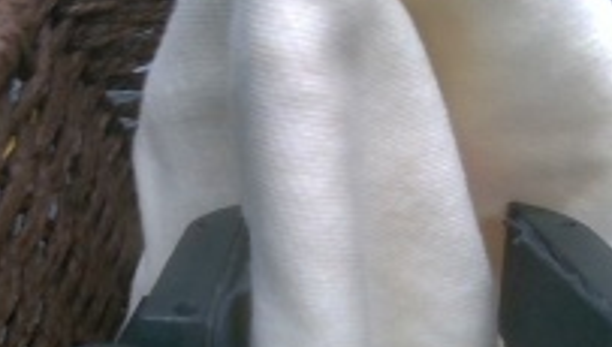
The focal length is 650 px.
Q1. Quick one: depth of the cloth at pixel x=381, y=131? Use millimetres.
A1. About 88 millimetres

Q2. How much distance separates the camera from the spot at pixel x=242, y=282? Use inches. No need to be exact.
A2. About 3 inches

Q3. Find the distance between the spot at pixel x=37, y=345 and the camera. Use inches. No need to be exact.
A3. About 6 inches

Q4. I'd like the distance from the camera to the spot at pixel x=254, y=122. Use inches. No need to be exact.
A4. About 3 inches

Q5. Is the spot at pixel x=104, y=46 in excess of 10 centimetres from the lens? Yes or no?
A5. Yes

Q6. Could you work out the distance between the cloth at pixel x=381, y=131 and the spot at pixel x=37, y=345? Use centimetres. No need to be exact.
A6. About 11 centimetres

